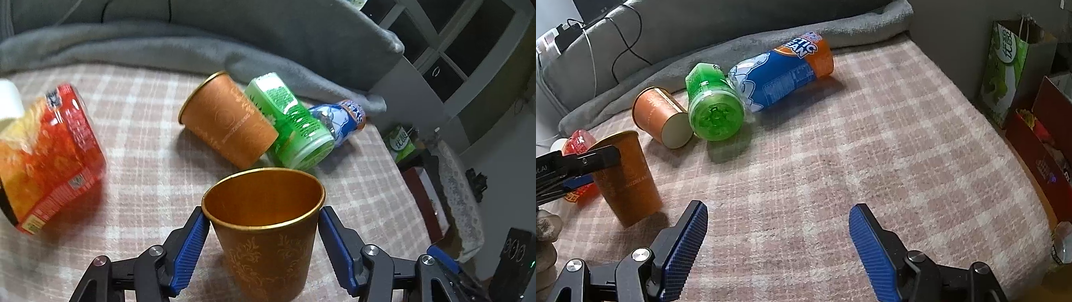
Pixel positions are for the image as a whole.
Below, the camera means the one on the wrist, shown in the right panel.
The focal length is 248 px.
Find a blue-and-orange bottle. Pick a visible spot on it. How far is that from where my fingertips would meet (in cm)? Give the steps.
Where the fingertips would meet: at (778, 210), depth ≈ 12.9 cm
Blue-and-orange bottle: at (786, 74), depth ≈ 27.8 cm
Ahead = object depth − fingertip depth = 27.8 − 12.9 = 14.9 cm
Right of the fingertips ≈ 1.1 cm
Down from the fingertips ≈ -11.5 cm
Straight-line distance = √(ahead² + right² + down²) = √(14.9² + 1.1² + (-11.5)²) = 18.9 cm
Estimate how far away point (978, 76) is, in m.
0.451
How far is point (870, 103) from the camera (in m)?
0.265
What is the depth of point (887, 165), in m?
0.204
